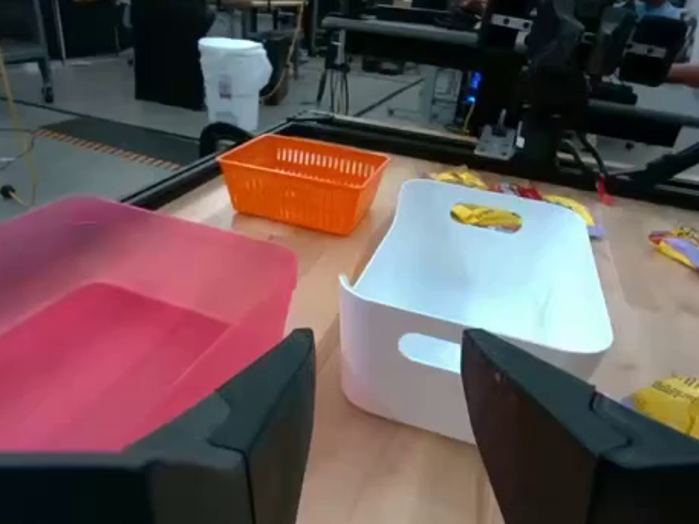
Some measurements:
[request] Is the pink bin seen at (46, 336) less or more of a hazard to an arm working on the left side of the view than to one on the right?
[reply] More
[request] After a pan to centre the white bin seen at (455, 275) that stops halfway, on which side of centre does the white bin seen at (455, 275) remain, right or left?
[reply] Right
